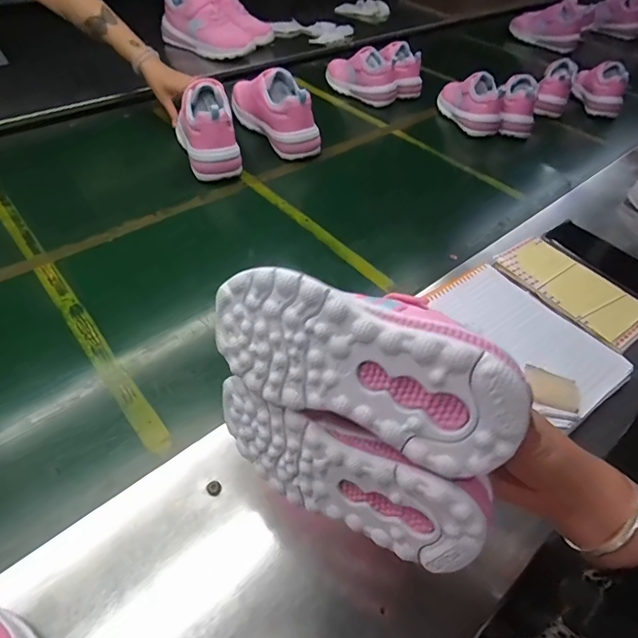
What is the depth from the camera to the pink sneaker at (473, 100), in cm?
92.7
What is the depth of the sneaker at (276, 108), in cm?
82.4
